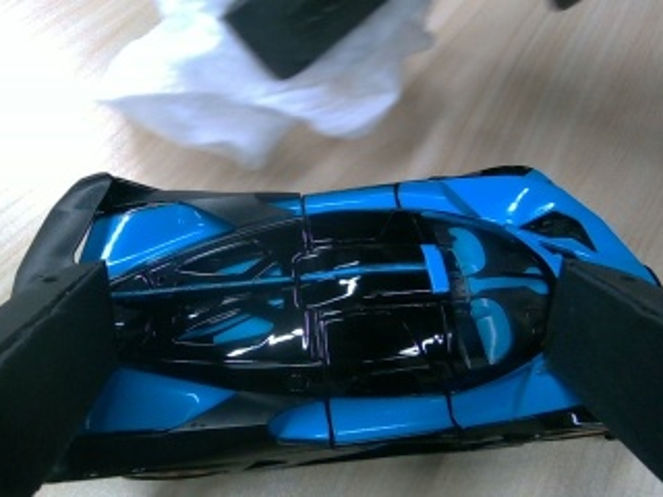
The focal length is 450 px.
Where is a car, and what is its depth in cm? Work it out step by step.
Pixel: (330, 315)
Opposite edges: (333, 190), (339, 460)
Apparent size = √((339 − 333)² + (460 − 190)²) = 270 px
Actual size ≈ 6.0 cm
Depth = focal length × actual size / apparent size = 450 × 6.0 / 270 = 10.0 cm
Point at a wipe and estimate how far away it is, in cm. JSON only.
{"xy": [189, 85], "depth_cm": 12.6}
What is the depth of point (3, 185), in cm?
15.3
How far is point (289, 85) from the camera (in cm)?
12.5
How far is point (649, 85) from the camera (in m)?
0.176
